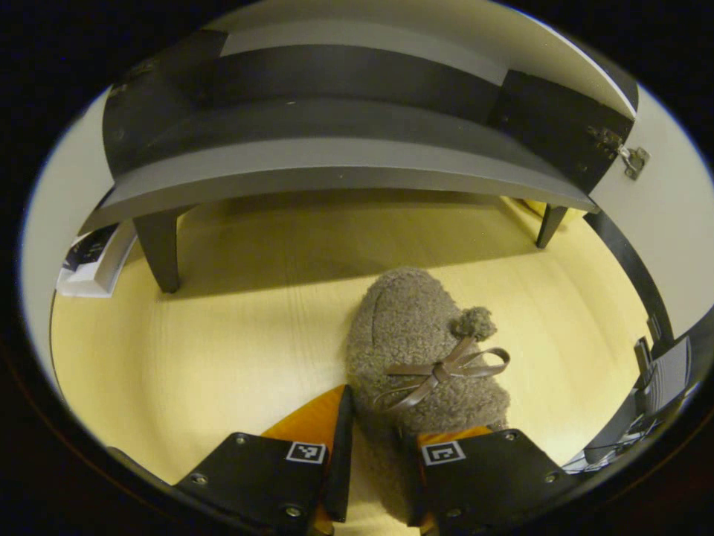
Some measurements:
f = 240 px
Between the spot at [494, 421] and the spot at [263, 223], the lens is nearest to the spot at [494, 421].
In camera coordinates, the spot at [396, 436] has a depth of 3.3 inches.
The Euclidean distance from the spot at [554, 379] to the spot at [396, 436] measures 8.0 inches.
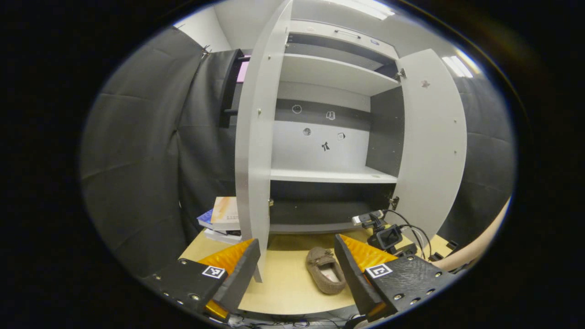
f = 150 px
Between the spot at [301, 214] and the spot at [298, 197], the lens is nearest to the spot at [301, 214].
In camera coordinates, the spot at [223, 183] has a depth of 38.6 inches.
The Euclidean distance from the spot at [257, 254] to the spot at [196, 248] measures 19.8 inches.
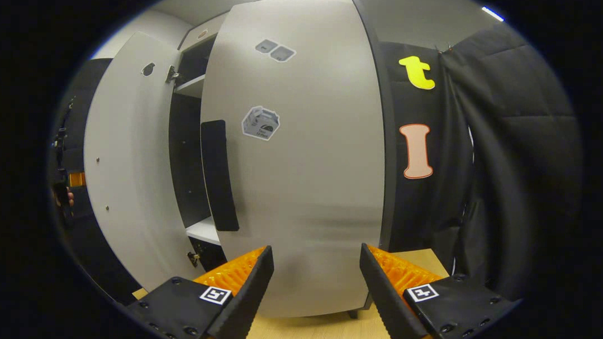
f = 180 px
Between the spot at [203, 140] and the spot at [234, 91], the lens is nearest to the spot at [203, 140].
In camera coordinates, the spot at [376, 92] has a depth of 7.8 inches.
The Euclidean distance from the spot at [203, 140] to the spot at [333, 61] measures 8.1 inches.
